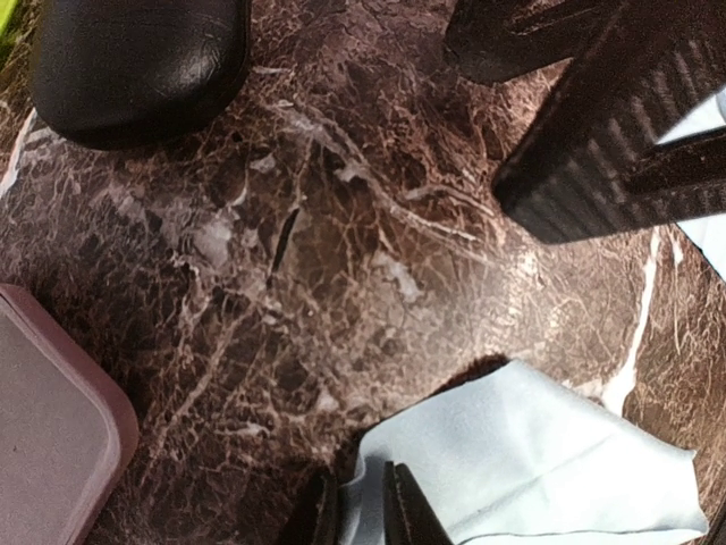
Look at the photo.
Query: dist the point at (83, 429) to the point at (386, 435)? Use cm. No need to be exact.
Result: ~9 cm
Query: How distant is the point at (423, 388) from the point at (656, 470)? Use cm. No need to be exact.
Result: ~10 cm
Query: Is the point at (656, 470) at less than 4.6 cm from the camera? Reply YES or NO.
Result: NO
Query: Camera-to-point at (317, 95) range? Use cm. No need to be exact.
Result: ~10 cm
